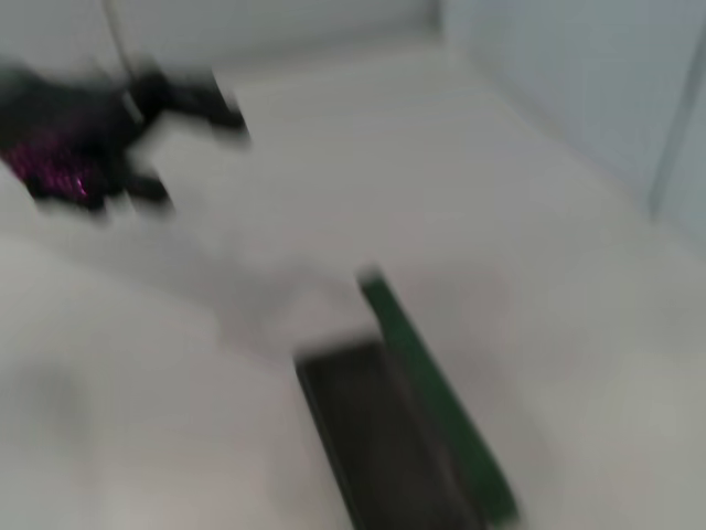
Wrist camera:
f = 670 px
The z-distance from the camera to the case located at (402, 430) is 404 millimeters.
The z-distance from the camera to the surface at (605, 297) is 496 millimeters.
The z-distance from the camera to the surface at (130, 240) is 555 millimeters.
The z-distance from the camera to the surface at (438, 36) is 825 millimeters.
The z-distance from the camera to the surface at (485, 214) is 571 millimeters.
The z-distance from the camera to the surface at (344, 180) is 609 millimeters.
